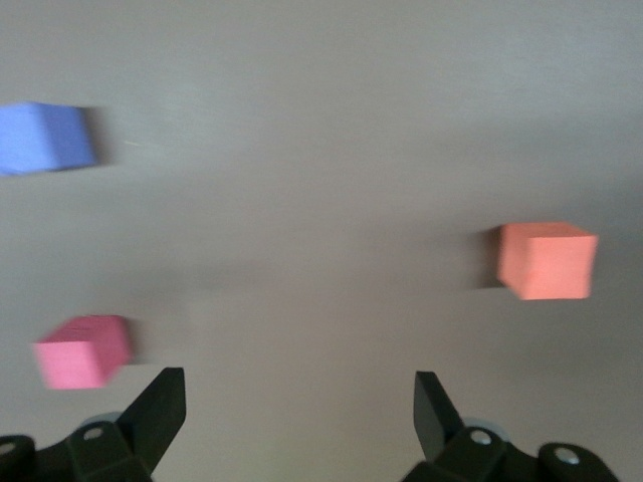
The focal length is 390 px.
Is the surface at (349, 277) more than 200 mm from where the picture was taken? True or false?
true

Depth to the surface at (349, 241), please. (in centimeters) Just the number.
42.4

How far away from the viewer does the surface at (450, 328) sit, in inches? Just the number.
17.6

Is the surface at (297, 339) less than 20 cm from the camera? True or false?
false

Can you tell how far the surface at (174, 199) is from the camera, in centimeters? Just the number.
42.0

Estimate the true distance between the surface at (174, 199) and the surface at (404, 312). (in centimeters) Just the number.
28.5

